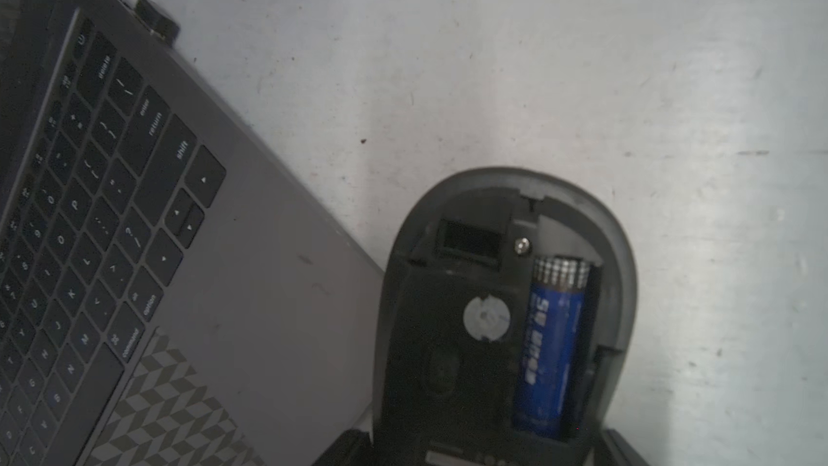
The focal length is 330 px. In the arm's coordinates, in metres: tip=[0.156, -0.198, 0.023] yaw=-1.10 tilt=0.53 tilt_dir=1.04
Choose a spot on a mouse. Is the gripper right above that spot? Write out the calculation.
Mouse: at (454, 370)
Spot straight below the gripper: (451, 427)
Gap right in the picture ≈ 0.004 m
Gap up in the picture ≈ 0.021 m
Picture right, in the arm's axes = (cos(yaw), sin(yaw)) = (cos(-1.10), sin(-1.10)) = (0.454, -0.891)
Picture up, in the arm's axes = (-sin(yaw), cos(yaw)) = (0.891, 0.454)
Move = gap right × picture right + gap up × picture up = 0.004 × (0.454, -0.891) + 0.021 × (0.891, 0.454) = (0.021, 0.006) m
Target = tip + move = (0.156, -0.198) + (0.021, 0.006) = (0.177, -0.192) m
Distance to move = √(0.021² + 0.006²) = 0.022 m
Lined up (within 0.02 m)? 0.022 ≥ 0.02, so no
